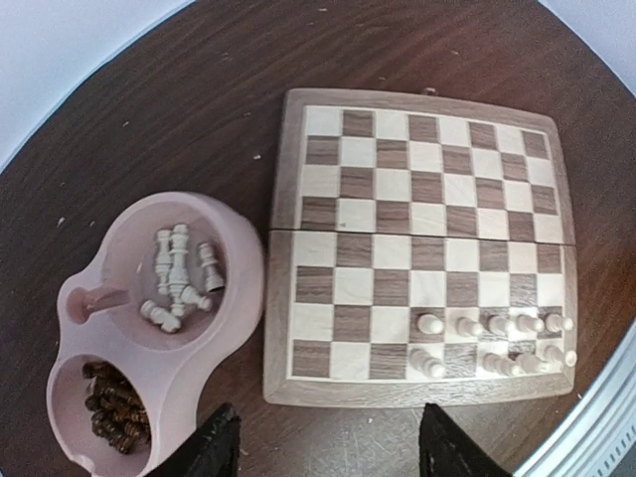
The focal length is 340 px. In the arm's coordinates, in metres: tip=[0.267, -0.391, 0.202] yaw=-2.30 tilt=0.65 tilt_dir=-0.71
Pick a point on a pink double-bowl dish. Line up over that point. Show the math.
Pink double-bowl dish: at (166, 368)
Going straight down, the gripper lands at: (334, 362)
Offset right in the image ~ -0.131 m
Offset up in the image ~ -0.010 m
Image right, in the arm's axes = (cos(yaw), sin(yaw)) = (cos(-2.30), sin(-2.30)) = (-0.666, -0.746)
Image up, in the arm's axes = (-sin(yaw), cos(yaw)) = (0.746, -0.666)
Move = offset right * image right + offset up * image up = -0.131 * (-0.666, -0.746) + (-0.010) * (0.746, -0.666) = (0.080, 0.104) m
Target = tip + move = (0.267, -0.391) + (0.080, 0.104) = (0.347, -0.287) m
Length of the move = sqrt(0.080**2 + 0.104**2) = 0.131 m
Lined up before moving (within 0.02 m)? 0.131 >= 0.02, so no
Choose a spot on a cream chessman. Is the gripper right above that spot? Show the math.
Cream chessman: at (173, 280)
Going straight down, the gripper lands at: (334, 362)
Offset right in the image ~ -0.139 m
Offset up in the image ~ 0.064 m
Image right, in the arm's axes = (cos(yaw), sin(yaw)) = (cos(-2.30), sin(-2.30)) = (-0.666, -0.746)
Image up, in the arm's axes = (-sin(yaw), cos(yaw)) = (0.746, -0.666)
Move = offset right * image right + offset up * image up = -0.139 * (-0.666, -0.746) + 0.064 * (0.746, -0.666) = (0.140, 0.061) m
Target = tip + move = (0.267, -0.391) + (0.140, 0.061) = (0.407, -0.330) m
Length of the move = sqrt(0.140**2 + 0.061**2) = 0.153 m
Lined up (within 0.02 m)? 0.153 >= 0.02, so no
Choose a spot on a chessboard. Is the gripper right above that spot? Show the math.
Chessboard: at (422, 206)
Going straight down, the gripper lands at: (334, 362)
Offset right in the image ~ 0.076 m
Offset up in the image ~ 0.127 m
Image right, in the arm's axes = (cos(yaw), sin(yaw)) = (cos(-2.30), sin(-2.30)) = (-0.666, -0.746)
Image up, in the arm's axes = (-sin(yaw), cos(yaw)) = (0.746, -0.666)
Move = offset right * image right + offset up * image up = 0.076 * (-0.666, -0.746) + 0.127 * (0.746, -0.666) = (0.044, -0.141) m
Target = tip + move = (0.267, -0.391) + (0.044, -0.141) = (0.311, -0.532) m
Length of the move = sqrt(0.044**2 + (-0.141)**2) = 0.148 m
Lined up (within 0.02 m)? 0.148 >= 0.02, so no
